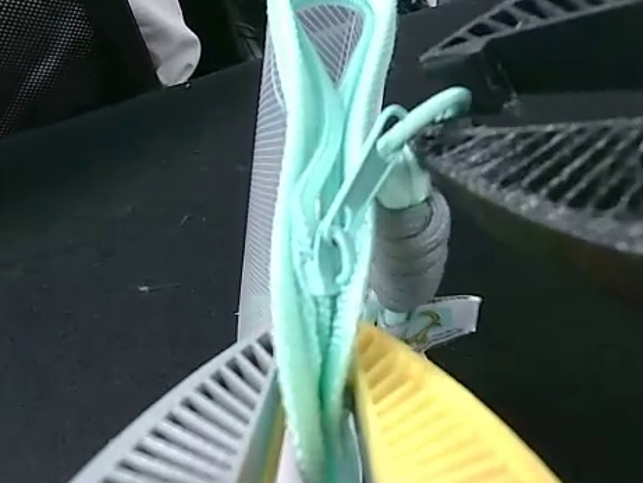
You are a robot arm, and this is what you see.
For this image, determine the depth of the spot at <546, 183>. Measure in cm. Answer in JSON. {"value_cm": 9.3}
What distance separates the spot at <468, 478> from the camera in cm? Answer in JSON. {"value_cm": 8.6}
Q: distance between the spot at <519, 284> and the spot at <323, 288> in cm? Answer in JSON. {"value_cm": 21.9}
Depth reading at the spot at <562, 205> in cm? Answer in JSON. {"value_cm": 8.7}
